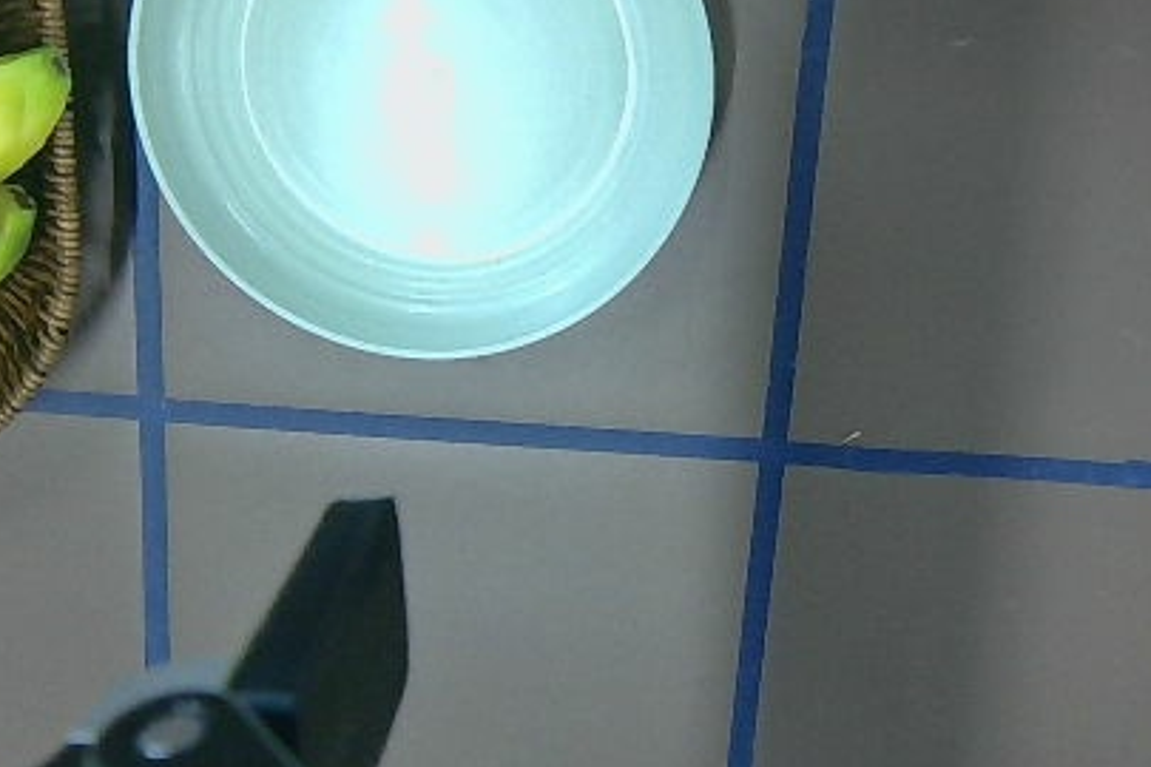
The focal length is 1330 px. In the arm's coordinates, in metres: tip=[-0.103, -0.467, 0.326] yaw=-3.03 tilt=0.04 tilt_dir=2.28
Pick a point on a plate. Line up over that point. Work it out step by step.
Plate: at (419, 49)
Spot straight below the gripper: (734, 90)
Error right in the picture: about -0.111 m
Error up in the picture: about 0.018 m
Picture right, in the arm's axes = (cos(yaw), sin(yaw)) = (cos(-3.03), sin(-3.03)) = (-0.994, -0.111)
Picture up, in the arm's axes = (-sin(yaw), cos(yaw)) = (0.111, -0.994)
Move = error right * picture right + error up * picture up = -0.111 * (-0.994, -0.111) + 0.018 * (0.111, -0.994) = (0.112, -0.006) m
Target = tip + move = (-0.103, -0.467) + (0.112, -0.006) = (0.009, -0.473) m
Distance to move = sqrt(0.112^2 + (-0.006)^2) = 0.112 m
Lined up to begin with (within 0.02 m)? 0.112 >= 0.02, so no
